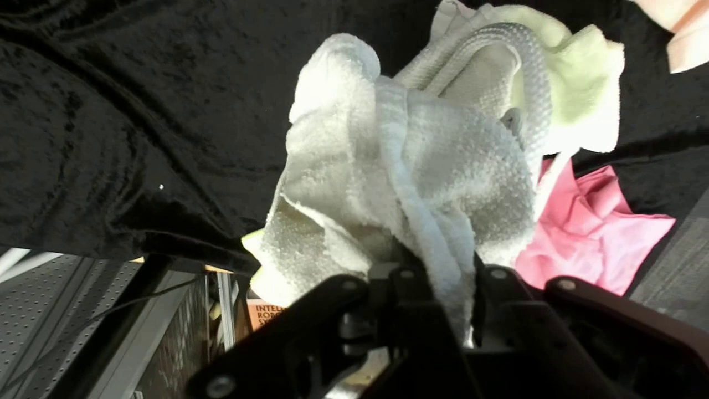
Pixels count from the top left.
What distance separates point (51, 225) from the camera? Use inches. 19.8 in
Taking depth into account, what's the distance between point (51, 225) and point (77, 198)? Use inches. 2.5 in
Depth to point (32, 50), please. Use inches. 15.3 in
Is point (154, 231) nearer than 40 in to the camera or not? yes
Looking at this photo, what's the depth of point (70, 133)? Use inches. 17.1 in
